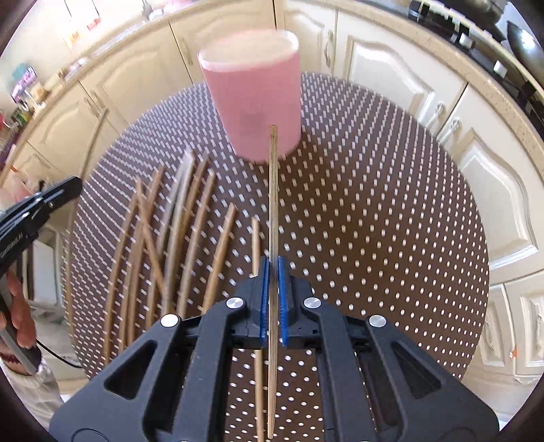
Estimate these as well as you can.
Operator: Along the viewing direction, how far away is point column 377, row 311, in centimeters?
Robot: Approximately 15.3 centimeters
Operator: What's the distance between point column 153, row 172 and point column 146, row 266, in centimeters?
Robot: Approximately 11.7 centimeters
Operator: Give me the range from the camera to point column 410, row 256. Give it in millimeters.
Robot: Approximately 167 millimeters
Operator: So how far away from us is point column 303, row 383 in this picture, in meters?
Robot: Approximately 0.137 meters
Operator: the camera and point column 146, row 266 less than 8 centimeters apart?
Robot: No
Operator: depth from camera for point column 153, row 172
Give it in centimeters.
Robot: Approximately 23.1 centimeters
